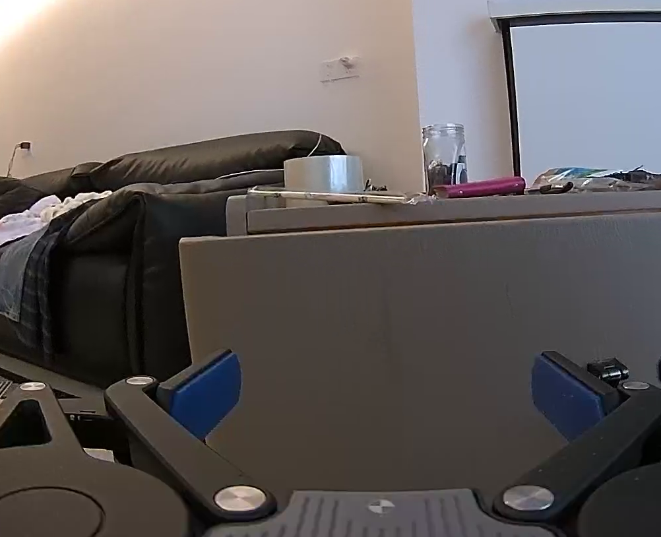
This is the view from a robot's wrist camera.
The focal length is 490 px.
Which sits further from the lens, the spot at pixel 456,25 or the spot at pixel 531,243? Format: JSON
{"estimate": "spot at pixel 456,25"}
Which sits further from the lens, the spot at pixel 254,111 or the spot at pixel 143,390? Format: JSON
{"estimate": "spot at pixel 254,111"}
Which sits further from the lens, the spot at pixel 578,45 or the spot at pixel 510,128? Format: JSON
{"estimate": "spot at pixel 510,128"}
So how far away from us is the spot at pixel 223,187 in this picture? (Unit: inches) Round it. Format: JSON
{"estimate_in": 45}
